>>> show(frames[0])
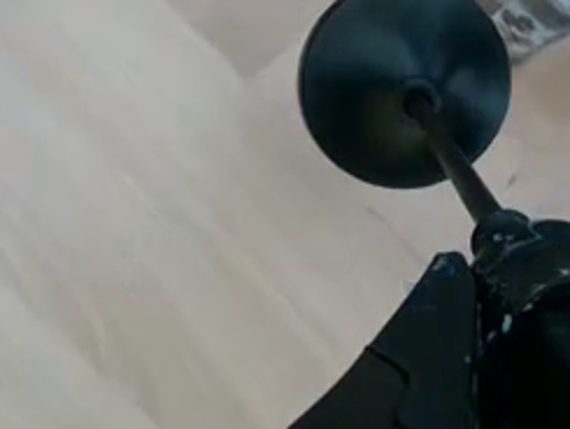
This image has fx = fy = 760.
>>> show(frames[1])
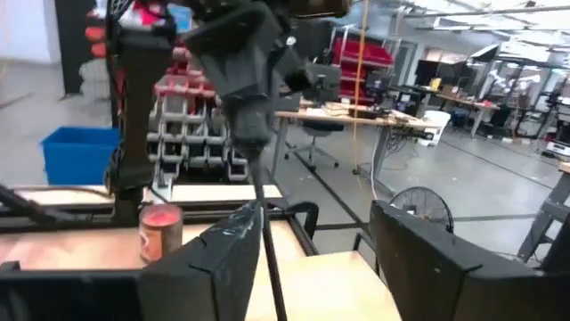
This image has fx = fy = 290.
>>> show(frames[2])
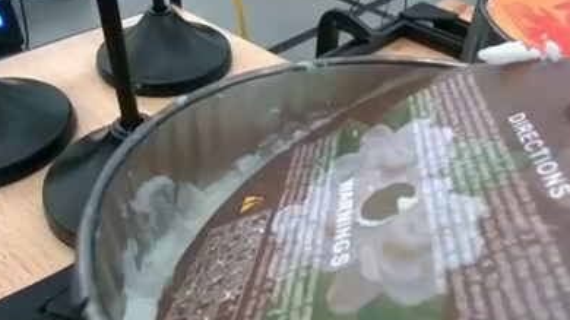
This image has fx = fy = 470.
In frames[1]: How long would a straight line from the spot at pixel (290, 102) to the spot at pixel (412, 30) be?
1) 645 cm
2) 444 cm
2
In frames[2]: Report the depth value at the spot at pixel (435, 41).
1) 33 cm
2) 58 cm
2
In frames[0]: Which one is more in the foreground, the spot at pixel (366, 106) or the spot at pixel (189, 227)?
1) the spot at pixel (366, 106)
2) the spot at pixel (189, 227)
1
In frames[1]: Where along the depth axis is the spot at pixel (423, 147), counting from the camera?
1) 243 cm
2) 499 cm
2
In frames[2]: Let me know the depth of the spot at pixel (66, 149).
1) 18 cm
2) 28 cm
1
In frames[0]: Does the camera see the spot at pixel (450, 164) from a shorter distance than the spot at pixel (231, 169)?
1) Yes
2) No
1
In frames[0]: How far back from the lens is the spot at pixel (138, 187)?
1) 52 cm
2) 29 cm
2
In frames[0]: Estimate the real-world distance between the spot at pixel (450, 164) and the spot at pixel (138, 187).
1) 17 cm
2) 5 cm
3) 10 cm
1
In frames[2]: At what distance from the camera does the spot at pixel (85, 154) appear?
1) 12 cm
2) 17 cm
2
